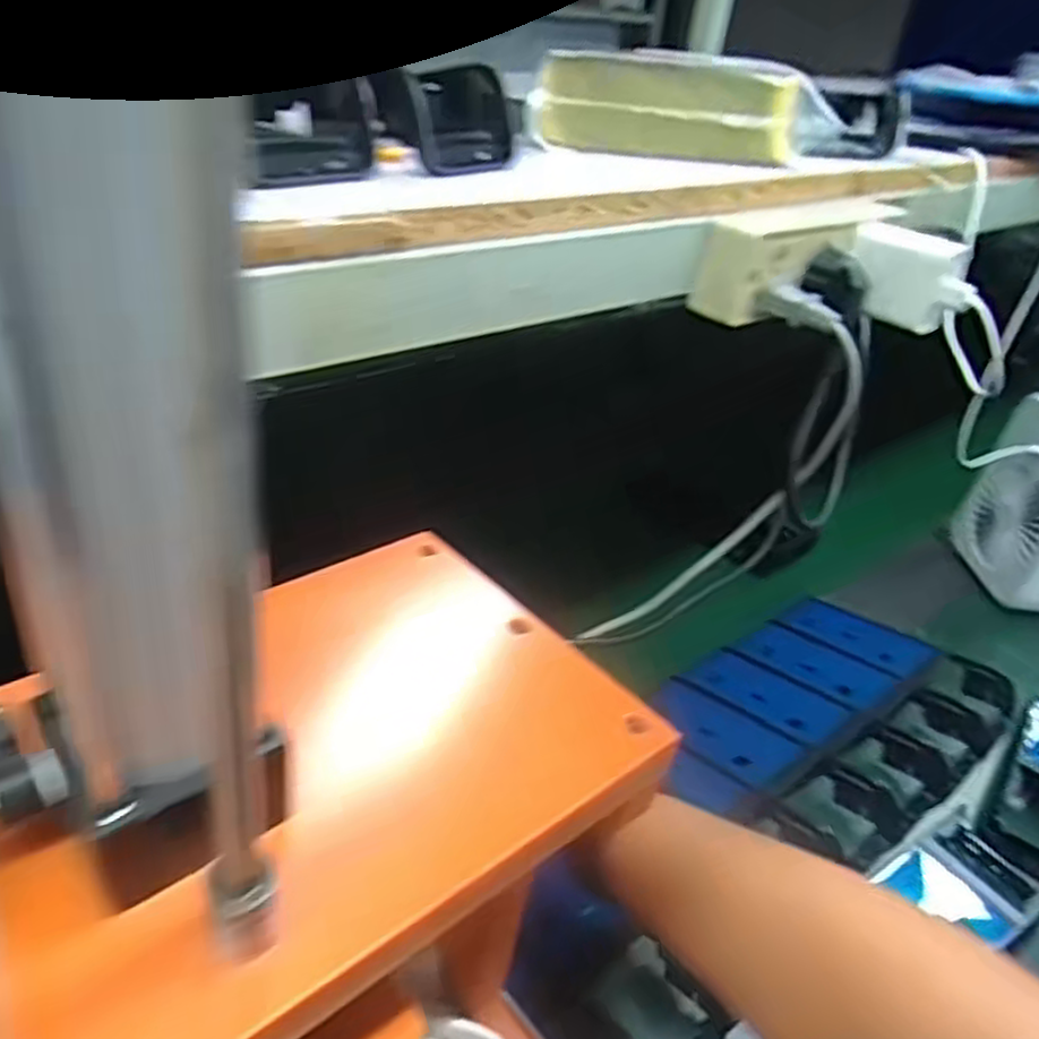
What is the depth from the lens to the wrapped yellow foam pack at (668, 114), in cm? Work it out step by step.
Edges: (527, 100), (846, 127)
True size across the view ≈ 20.6 cm
Size in the image = sqrt((846 - 527)^2 + (127 - 100)^2) = 320 px
Focal length ≈ 800 px
Distance = focal length * true size / size in the image = 800 * 20.6 / 320 = 51.5 cm
